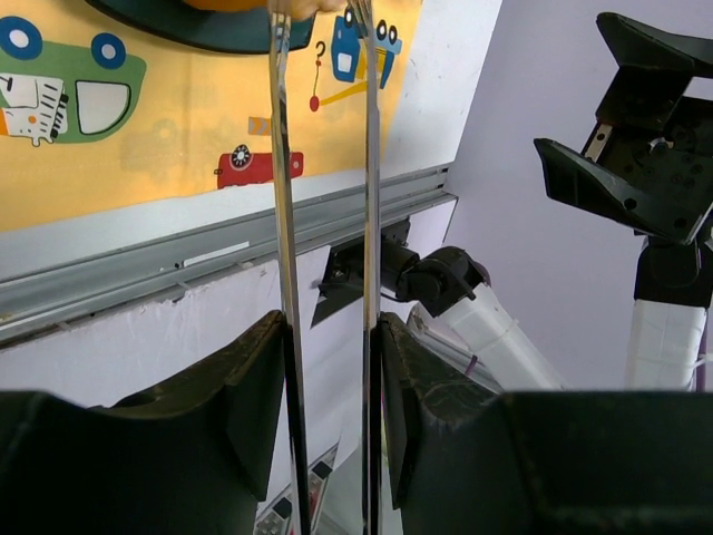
Relative to the camera, point (392, 457) sits at a depth of 98 mm.
Seen from the camera, point (518, 98) lies at a depth of 712 mm.
Point (172, 153) is at a depth of 298 mm.
The estimated depth of point (408, 444) from the camera is 72 mm.
Measured from the camera, point (504, 328) is 526 mm away.
The depth of point (106, 244) is 290 mm.
The range from the camera to point (89, 368) is 313 mm.
The real-world distance between point (89, 368) and point (106, 244) is approximately 94 mm.
